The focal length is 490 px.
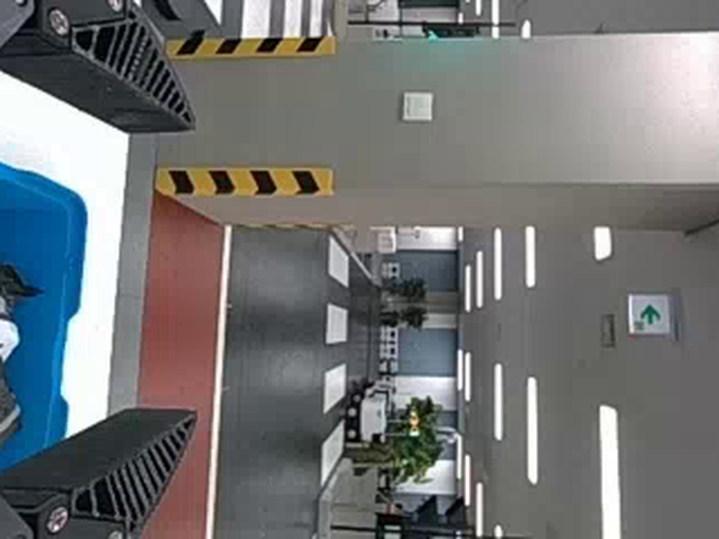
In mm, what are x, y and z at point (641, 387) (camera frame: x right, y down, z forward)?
(1879, 787, 3180)

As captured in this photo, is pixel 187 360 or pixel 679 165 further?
pixel 187 360

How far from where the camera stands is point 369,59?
2.135 metres

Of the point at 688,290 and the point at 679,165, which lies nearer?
the point at 679,165

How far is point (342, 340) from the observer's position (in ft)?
25.288

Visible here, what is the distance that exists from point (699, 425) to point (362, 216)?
2115mm

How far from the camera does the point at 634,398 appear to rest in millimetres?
3275

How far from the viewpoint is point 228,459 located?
10.746ft

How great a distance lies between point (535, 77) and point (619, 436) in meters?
2.766

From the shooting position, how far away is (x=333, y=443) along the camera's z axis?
23.311 feet

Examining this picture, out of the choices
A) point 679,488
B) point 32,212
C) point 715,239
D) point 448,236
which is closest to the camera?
point 32,212

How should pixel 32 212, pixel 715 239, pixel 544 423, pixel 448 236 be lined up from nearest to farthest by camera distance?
pixel 32 212 < pixel 715 239 < pixel 544 423 < pixel 448 236

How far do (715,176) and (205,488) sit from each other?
305.4 centimetres

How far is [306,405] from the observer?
5.490 meters

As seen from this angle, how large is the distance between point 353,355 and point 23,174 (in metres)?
8.795

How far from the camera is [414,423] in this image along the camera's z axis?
8.885m

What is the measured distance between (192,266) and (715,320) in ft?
9.079

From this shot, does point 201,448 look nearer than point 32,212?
No

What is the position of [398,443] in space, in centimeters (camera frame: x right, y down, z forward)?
(67.2, 296.8, 829.7)

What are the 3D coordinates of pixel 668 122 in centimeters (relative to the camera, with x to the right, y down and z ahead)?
(127.3, -60.8, 195.5)

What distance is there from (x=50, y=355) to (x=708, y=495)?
3.075m

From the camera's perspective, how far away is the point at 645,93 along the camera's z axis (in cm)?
198.4

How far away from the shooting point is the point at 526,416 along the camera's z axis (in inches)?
241.27
